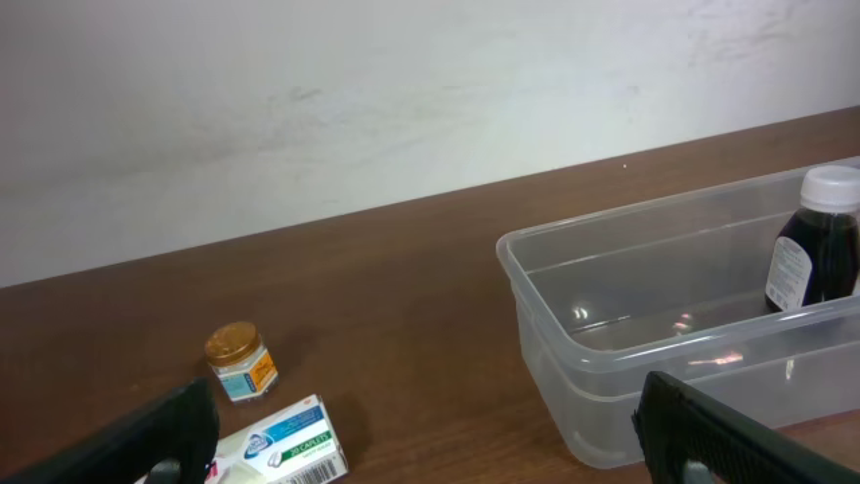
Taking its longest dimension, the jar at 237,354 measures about 2.3 inches.
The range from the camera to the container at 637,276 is 13.1 inches.
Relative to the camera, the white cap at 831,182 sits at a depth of 10.5 inches.
